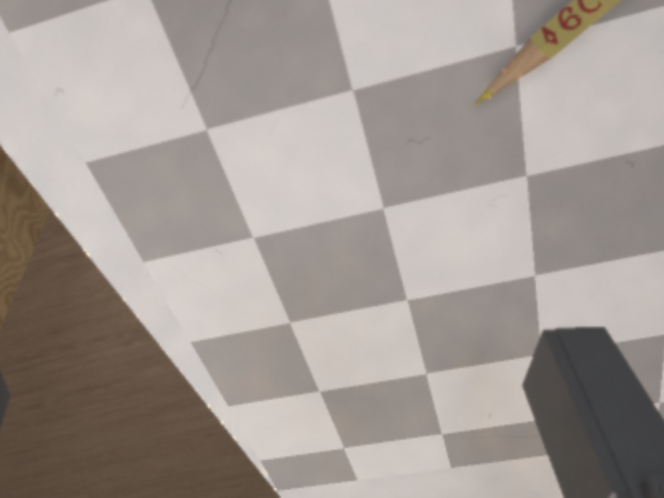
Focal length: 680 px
[INFO] depth of the surface at (60, 47): 0.149 metres
[INFO] the surface at (47, 57) depth estimate: 0.150 metres
[INFO] which farther the surface at (528, 182) or the surface at (79, 352): the surface at (79, 352)
[INFO] measured depth of the surface at (618, 310): 0.217 metres
[INFO] the surface at (453, 400) depth estimate: 0.244 metres
[INFO] the surface at (245, 102) camera range: 0.161 metres
